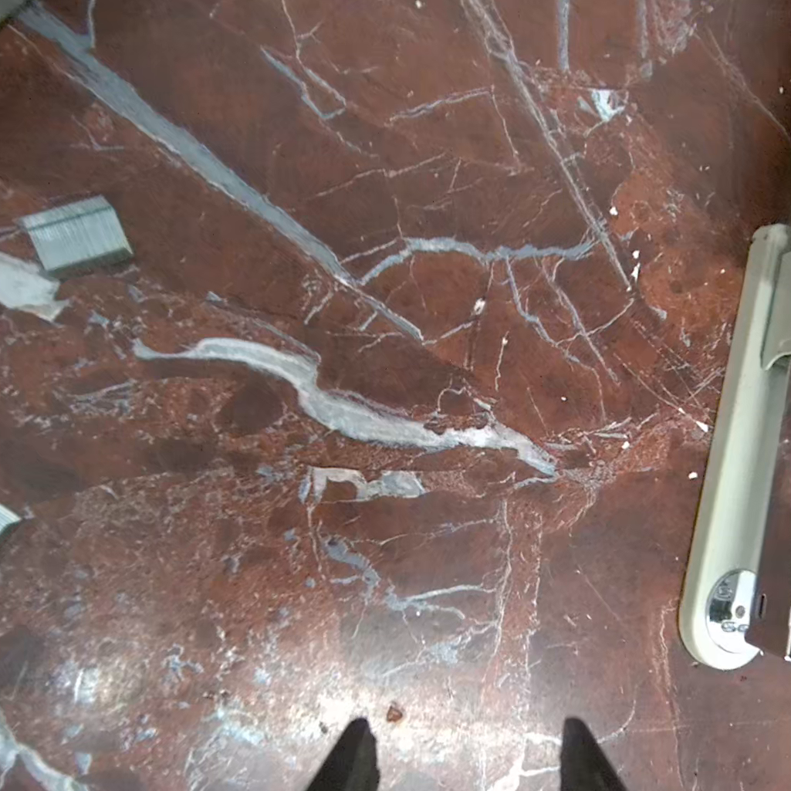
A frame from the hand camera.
<question>How far do I need to slide sideways to line up with the marble? In centimeters, please. Reply in plain English.</question>
<answer>3.5 cm left or so.</answer>
<question>The marble: does the gripper go up or down in its camera picture to point straight at it? Reply in plain English.</question>
<answer>Up, in its own frame.</answer>
<question>how much further does the gripper need to advance to be level with the marble
In centimeters, please. Reply in plain English.</question>
<answer>Around 7.8 cm to go.</answer>
